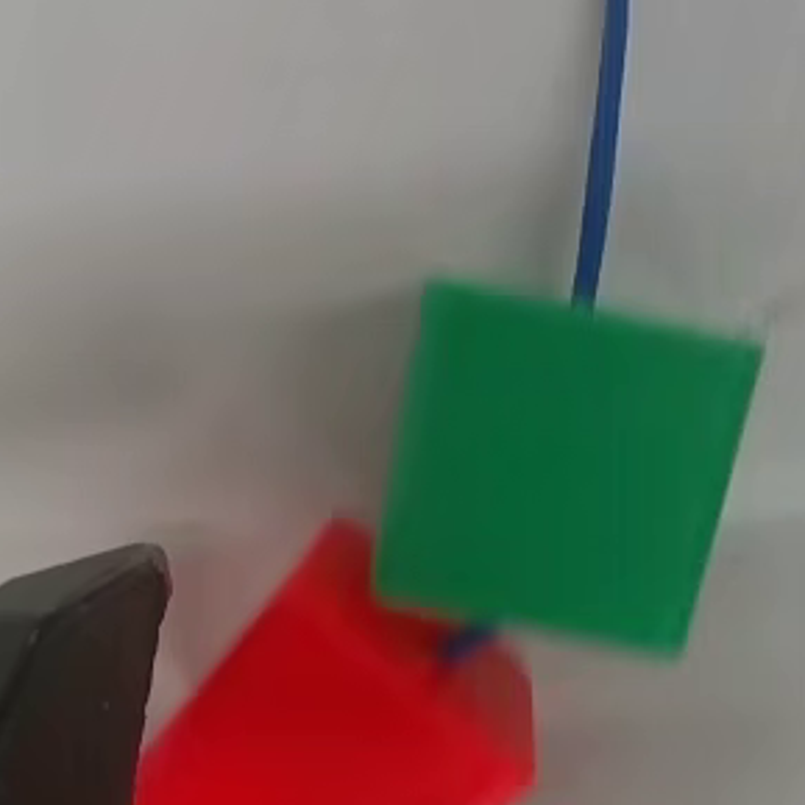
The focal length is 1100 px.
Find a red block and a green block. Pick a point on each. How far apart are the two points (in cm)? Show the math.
Red block: at (338, 764), depth ≈ 10.7 cm
Green block: at (572, 433), depth ≈ 9.6 cm
Difference across the image ≈ 3.9 cm
Depth difference = 10.7 - 9.6 = 1.1 cm
Total distance = √(difference across the image² + depth difference²) = √(3.9² + 1.1²) = 4.1 cm
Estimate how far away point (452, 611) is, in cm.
10.0
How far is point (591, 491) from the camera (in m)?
0.097
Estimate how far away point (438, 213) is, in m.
0.123
